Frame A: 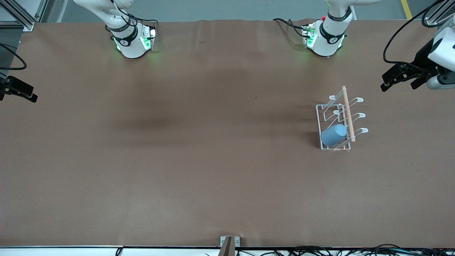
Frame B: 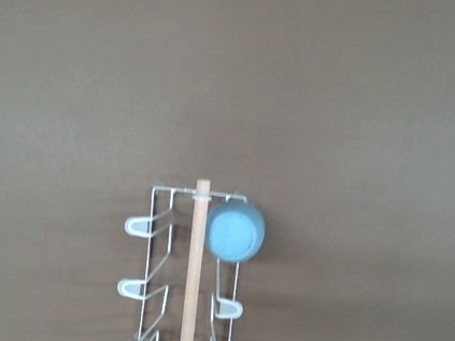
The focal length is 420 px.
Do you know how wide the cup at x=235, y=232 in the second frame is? 6.2 cm
